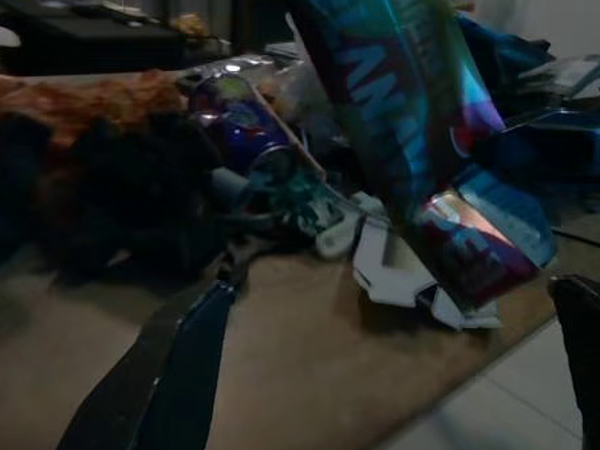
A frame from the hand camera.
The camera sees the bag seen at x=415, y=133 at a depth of 7.7in.
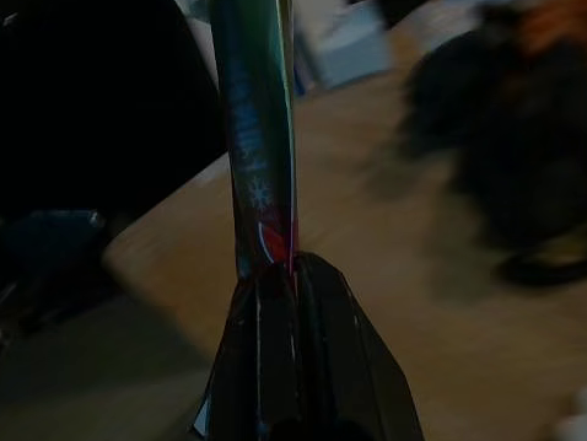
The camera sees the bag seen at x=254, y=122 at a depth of 4.2in.
